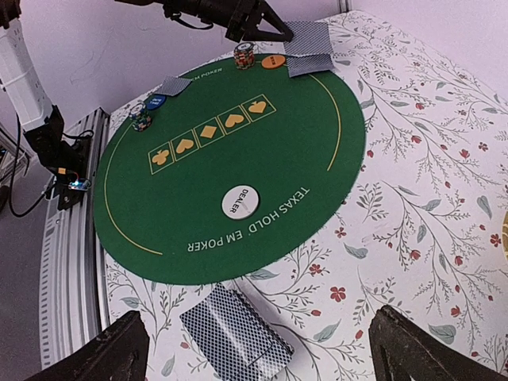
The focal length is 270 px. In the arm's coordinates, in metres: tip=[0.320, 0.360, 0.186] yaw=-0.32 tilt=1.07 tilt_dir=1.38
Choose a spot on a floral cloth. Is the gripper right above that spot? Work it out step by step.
Floral cloth: at (411, 242)
Going straight down, the gripper lands at: (302, 342)
Gap right in the picture ≈ 0.129 m
Gap up in the picture ≈ 0.087 m
Picture right, in the arm's axes = (cos(yaw), sin(yaw)) = (cos(-0.32), sin(-0.32)) = (0.949, -0.315)
Picture up, in the arm's axes = (-sin(yaw), cos(yaw)) = (0.315, 0.949)
Move = gap right × picture right + gap up × picture up = 0.129 × (0.949, -0.315) + 0.087 × (0.315, 0.949) = (0.150, 0.042) m
New position = tip + move = (0.320, 0.360) + (0.150, 0.042) = (0.470, 0.402) m
Distance to move = √(0.150² + 0.042²) = 0.156 m
Lined up (within 0.02 m)? 0.156 ≥ 0.02, so no
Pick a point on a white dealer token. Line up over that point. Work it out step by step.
White dealer token: at (240, 202)
Going straight down, the gripper lands at: (302, 342)
Gap right in the picture ≈ -0.061 m
Gap up in the picture ≈ 0.171 m
Picture right, in the arm's axes = (cos(yaw), sin(yaw)) = (cos(-0.32), sin(-0.32)) = (0.949, -0.315)
Picture up, in the arm's axes = (-sin(yaw), cos(yaw)) = (0.315, 0.949)
Move = gap right × picture right + gap up × picture up = -0.061 × (0.949, -0.315) + 0.171 × (0.315, 0.949) = (-0.004, 0.181) m
New position = tip + move = (0.320, 0.360) + (-0.004, 0.181) = (0.316, 0.541) m
Distance to move = √((-0.004)² + 0.181²) = 0.181 m
Lined up to begin with (within 0.02 m)? 0.181 ≥ 0.02, so no
